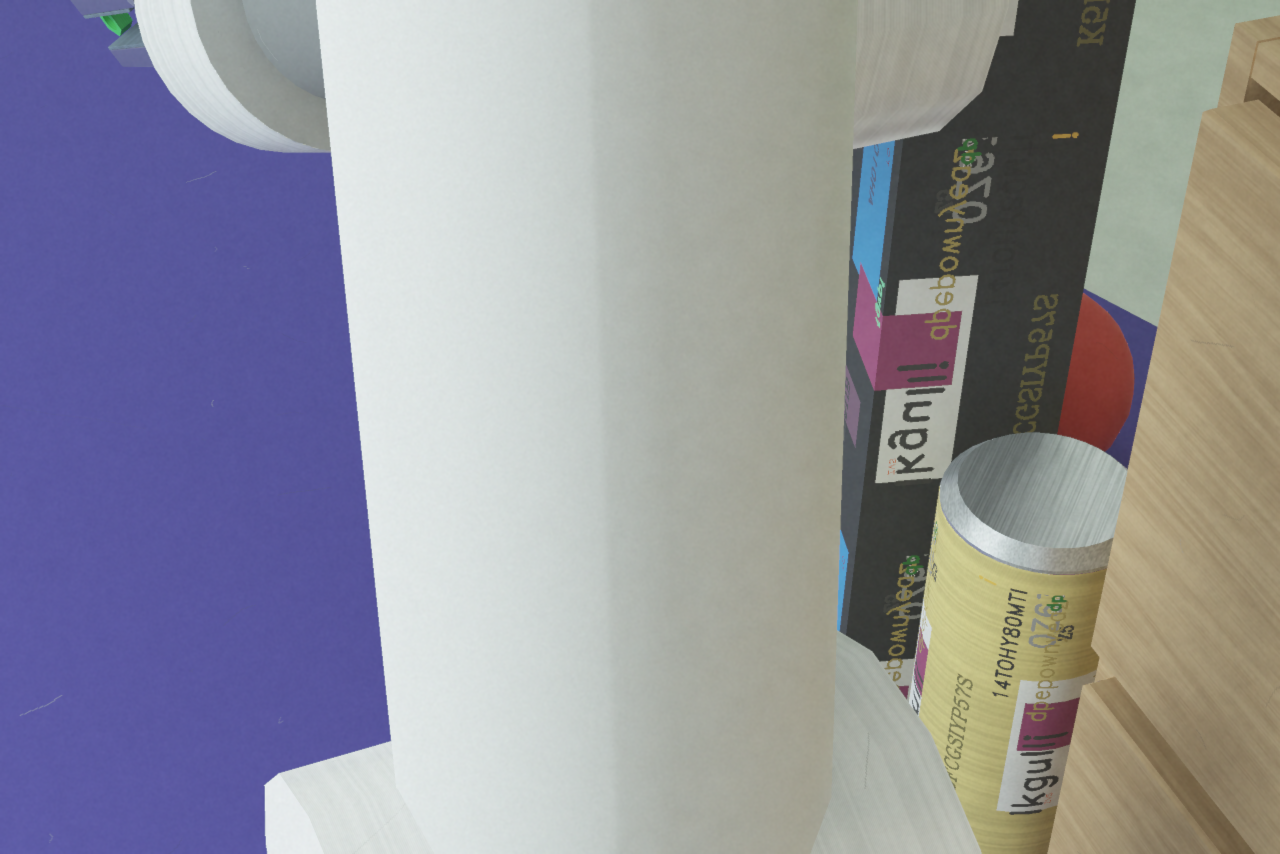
* **distance between the spot at pixel <290, 655> and the can seen at <1013, 624> (centimetres):** 24.7
* **measured distance the spot at pixel <599, 25> to the spot at pixel <1191, 538> (centimetres):** 21.3
* **the can seen at <1013, 624> camera depth (centimetres):** 55.5
